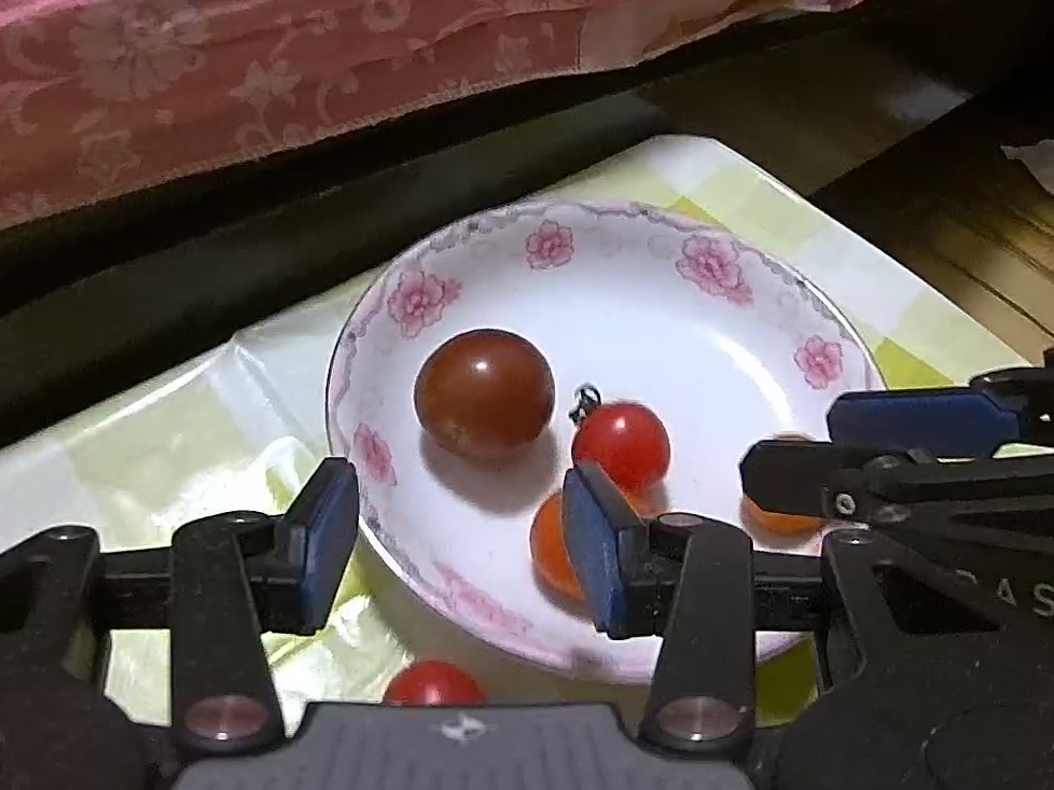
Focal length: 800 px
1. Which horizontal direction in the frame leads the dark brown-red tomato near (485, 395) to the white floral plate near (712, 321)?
Right.
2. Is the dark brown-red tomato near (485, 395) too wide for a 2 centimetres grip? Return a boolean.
True
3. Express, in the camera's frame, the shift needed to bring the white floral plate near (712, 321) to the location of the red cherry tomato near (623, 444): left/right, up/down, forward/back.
Left 5 centimetres, then down 3 centimetres, then back 6 centimetres.
